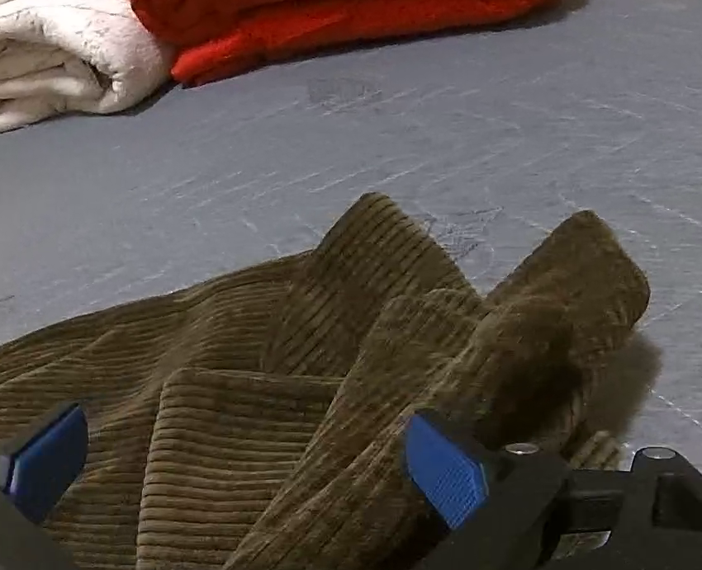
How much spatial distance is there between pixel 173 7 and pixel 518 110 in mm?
608

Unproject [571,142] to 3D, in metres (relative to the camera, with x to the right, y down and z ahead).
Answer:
(0.177, -0.111, 0.464)

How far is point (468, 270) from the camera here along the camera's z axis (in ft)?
1.254

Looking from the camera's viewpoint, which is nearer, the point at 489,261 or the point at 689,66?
the point at 489,261

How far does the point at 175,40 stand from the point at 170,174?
0.390m

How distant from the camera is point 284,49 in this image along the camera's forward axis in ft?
2.895

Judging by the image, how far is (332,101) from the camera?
0.686m

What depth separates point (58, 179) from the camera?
789mm

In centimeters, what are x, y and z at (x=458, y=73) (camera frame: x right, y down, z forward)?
(12.1, -22.5, 63.9)

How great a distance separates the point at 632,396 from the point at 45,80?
1.104 meters

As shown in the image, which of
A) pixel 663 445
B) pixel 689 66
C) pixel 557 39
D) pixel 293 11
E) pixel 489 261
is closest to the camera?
pixel 663 445

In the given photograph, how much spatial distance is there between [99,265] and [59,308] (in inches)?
2.41

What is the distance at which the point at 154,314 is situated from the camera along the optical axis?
437 mm

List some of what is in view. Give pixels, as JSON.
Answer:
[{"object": "pants", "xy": [253, 360]}]

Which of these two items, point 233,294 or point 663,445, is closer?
point 663,445

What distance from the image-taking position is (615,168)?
1.369ft

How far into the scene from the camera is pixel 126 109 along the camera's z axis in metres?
0.959

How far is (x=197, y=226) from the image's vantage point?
21.41 inches
